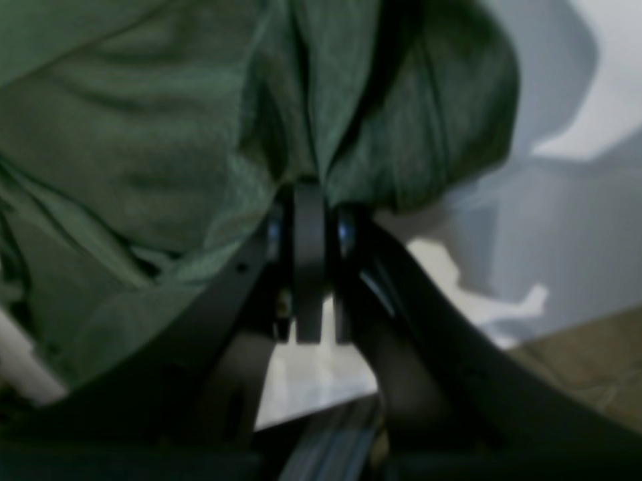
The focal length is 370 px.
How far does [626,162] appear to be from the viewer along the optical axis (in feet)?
0.374

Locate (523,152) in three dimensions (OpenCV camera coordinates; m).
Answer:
(0.070, -0.030, 0.126)

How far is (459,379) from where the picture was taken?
0.183 feet

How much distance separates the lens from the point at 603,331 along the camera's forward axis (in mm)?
146

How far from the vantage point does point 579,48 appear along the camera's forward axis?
4.16 inches

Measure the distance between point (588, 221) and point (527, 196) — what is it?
0.84 inches

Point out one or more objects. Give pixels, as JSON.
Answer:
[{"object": "t-shirt", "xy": [127, 147]}]

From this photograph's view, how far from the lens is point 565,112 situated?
11.5 centimetres

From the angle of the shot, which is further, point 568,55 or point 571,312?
point 571,312

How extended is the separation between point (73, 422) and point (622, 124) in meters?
0.151

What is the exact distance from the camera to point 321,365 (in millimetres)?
246

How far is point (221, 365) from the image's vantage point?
0.062 meters

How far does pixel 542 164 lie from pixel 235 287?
0.112m

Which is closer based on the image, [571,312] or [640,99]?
[640,99]

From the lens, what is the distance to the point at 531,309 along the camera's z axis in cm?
15.5

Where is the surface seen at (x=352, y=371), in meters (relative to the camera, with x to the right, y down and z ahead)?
(0.020, 0.084, 0.233)

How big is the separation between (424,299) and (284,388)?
24.2cm

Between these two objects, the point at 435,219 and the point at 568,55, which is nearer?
the point at 568,55
